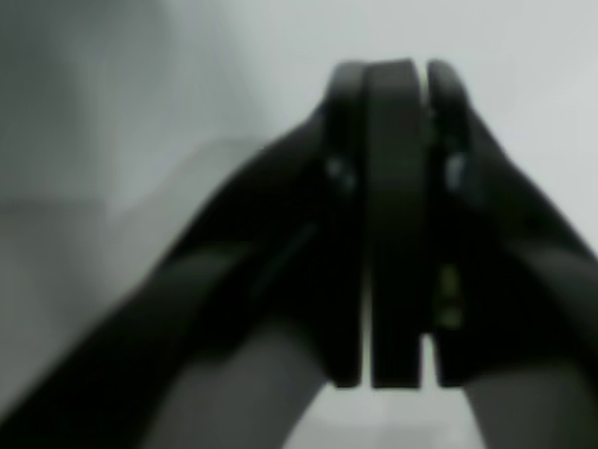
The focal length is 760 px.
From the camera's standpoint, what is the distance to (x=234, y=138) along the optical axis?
218 millimetres

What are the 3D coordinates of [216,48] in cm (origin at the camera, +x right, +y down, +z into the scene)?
(-2.3, -5.1, 21.7)

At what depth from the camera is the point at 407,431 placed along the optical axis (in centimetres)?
21.5

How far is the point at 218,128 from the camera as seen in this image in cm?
21.9

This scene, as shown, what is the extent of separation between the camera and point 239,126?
0.714ft

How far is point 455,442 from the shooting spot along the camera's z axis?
0.695ft

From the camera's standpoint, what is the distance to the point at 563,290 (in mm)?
71

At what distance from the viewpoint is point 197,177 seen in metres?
0.221

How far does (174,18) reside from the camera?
0.219m

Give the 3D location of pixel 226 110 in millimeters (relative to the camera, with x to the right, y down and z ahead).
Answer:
(-20, -33, 218)

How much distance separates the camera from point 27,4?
22.9cm

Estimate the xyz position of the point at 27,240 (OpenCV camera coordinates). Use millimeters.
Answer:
(-79, 4, 236)
